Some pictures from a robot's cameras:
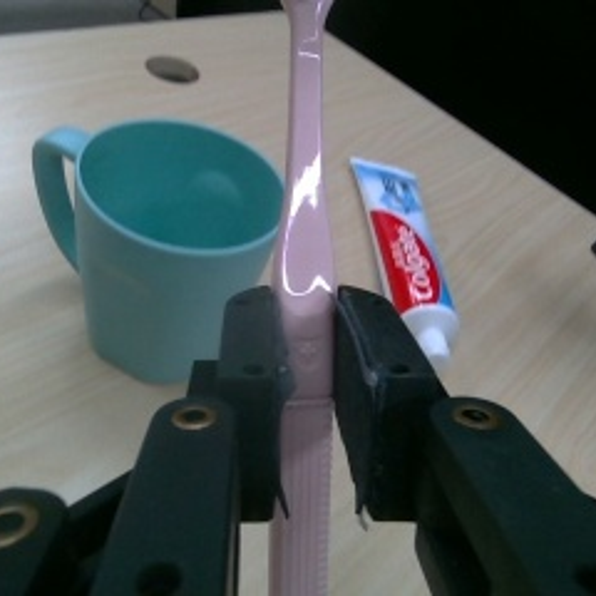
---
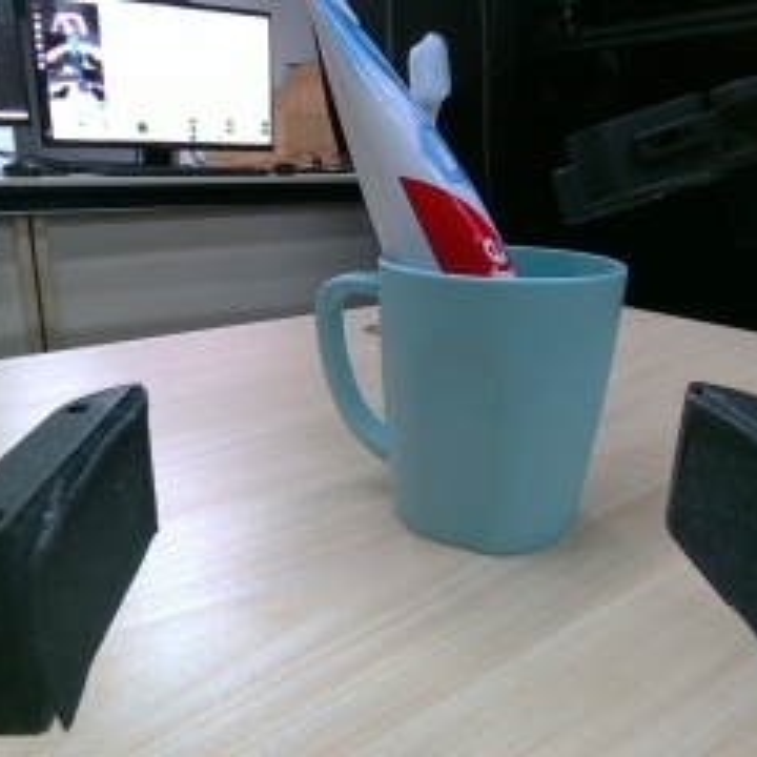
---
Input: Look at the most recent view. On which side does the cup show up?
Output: right
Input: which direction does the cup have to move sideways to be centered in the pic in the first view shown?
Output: right
